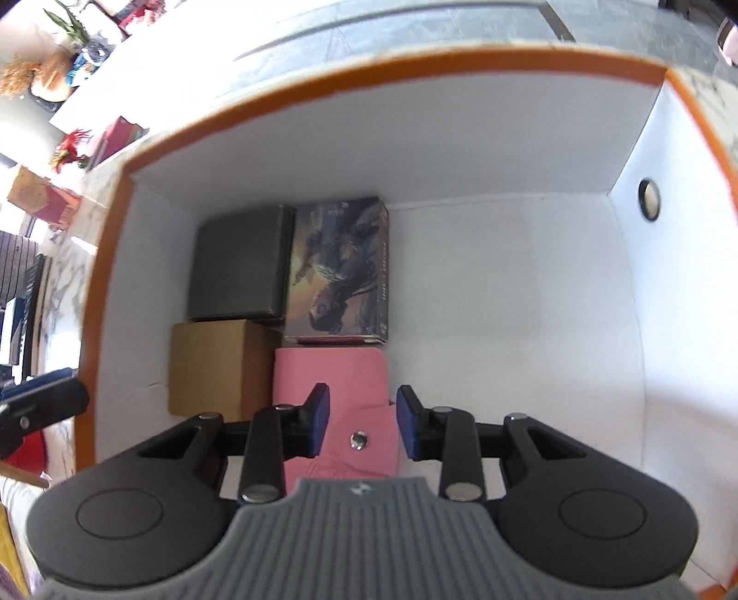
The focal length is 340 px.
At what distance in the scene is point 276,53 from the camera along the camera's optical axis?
0.989 m

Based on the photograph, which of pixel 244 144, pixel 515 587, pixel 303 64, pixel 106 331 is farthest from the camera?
pixel 303 64

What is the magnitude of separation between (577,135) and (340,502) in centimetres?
17.8

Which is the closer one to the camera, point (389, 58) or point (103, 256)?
point (389, 58)

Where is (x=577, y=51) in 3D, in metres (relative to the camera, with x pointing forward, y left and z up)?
(0.084, -0.082, 0.100)

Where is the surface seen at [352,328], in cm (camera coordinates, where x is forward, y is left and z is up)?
(19.2, 0.7, -0.9)

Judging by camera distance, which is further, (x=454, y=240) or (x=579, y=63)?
(x=454, y=240)

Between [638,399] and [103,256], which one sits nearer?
[638,399]

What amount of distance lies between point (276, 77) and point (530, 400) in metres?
1.198

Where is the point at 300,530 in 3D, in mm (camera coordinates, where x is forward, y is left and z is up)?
(46, 10, -35)

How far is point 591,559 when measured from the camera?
3.4cm

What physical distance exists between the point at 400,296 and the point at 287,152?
0.104 m

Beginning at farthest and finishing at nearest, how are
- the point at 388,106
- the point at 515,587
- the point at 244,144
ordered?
the point at 244,144
the point at 388,106
the point at 515,587

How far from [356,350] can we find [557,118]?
0.540 ft

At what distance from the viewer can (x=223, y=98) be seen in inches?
39.77

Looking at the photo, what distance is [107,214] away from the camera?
0.558 ft

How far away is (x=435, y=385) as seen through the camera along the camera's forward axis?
0.610 feet

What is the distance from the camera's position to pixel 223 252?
212 mm

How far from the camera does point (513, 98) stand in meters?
0.117

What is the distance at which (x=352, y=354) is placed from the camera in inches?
7.86

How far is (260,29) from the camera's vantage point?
1.094m

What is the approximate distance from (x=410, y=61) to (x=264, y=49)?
4.503 ft

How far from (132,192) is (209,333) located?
0.356 ft
